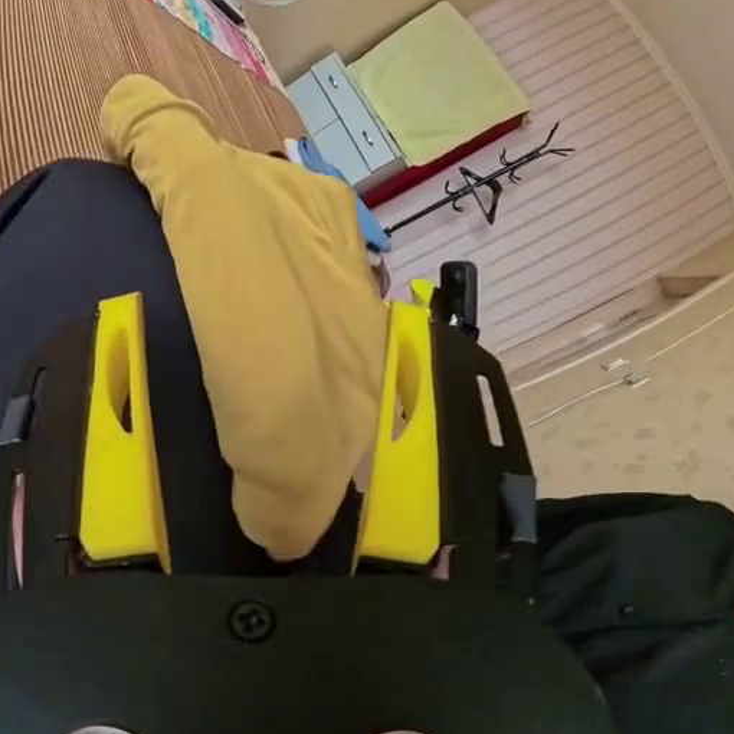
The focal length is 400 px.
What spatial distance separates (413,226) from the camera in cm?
343.2

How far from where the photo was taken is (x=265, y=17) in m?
1.970

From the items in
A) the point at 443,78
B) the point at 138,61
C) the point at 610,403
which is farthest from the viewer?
the point at 443,78

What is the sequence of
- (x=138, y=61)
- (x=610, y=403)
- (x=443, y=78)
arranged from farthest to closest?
(x=443, y=78) > (x=610, y=403) > (x=138, y=61)

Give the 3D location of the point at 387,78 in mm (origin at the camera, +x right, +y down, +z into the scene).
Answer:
(275, -2251, 2725)

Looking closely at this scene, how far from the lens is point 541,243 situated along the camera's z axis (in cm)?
321.7

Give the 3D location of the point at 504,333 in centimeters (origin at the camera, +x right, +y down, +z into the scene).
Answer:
(121.5, -26.9, 351.9)

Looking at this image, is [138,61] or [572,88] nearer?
[138,61]

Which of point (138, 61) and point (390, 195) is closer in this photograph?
point (138, 61)

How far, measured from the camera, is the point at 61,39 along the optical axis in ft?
1.319

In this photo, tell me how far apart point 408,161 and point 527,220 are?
1131 millimetres

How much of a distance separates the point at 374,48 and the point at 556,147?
171.0cm

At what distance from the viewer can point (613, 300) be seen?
316.7cm

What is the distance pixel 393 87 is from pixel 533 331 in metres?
2.331

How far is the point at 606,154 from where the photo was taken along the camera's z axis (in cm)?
284.7

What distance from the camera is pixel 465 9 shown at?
2635 mm

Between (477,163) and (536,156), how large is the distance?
1.647ft

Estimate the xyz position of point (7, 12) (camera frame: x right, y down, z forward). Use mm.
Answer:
(-527, -543, 288)

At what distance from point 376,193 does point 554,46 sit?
212.2 cm

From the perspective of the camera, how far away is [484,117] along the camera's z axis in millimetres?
2706

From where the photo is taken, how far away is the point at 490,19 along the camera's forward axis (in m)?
2.708

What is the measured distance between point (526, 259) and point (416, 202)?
1.059 meters
